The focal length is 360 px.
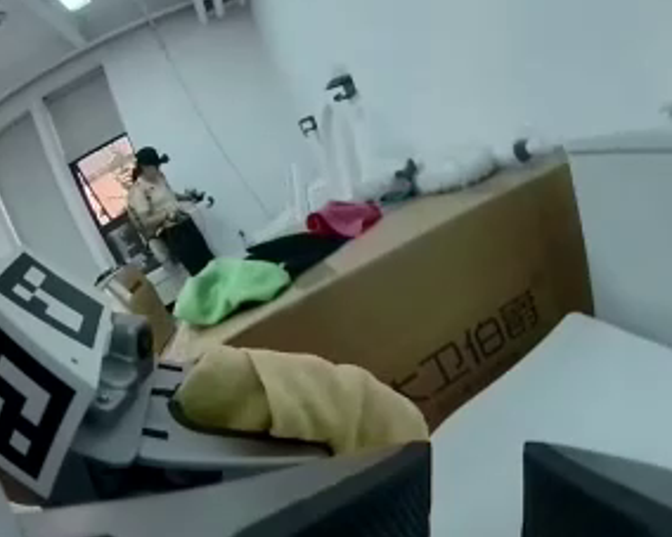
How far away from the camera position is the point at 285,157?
3557mm

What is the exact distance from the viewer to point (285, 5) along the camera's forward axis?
2.171 metres

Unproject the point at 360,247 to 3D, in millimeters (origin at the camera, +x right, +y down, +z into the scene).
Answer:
(39, -34, 592)

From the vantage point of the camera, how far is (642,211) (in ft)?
1.087

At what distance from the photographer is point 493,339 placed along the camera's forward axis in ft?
1.936

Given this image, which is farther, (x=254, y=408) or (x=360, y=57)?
(x=360, y=57)

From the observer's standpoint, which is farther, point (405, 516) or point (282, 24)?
point (282, 24)

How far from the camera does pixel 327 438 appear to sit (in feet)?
0.647

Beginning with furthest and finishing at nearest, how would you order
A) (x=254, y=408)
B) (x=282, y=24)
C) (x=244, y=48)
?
(x=244, y=48) > (x=282, y=24) > (x=254, y=408)

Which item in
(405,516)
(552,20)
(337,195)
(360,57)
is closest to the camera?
(405,516)

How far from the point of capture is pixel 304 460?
0.189 meters

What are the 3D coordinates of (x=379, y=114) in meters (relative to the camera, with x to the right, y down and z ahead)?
(0.164, -0.682, 1.530)

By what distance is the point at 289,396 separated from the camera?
196 mm

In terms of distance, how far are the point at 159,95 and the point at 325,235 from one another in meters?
3.578

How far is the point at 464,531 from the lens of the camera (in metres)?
0.332

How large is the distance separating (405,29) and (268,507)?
1.288 m

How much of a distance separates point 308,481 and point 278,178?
12.048 feet

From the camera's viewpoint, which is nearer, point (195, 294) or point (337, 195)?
point (195, 294)

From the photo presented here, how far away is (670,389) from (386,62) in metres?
1.363

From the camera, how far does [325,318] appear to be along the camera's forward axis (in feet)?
1.664

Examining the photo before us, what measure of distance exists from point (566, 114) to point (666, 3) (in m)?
0.309

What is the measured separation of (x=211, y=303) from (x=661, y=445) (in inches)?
25.02

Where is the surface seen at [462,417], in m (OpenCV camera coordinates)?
(0.170, 0.218, 0.470)
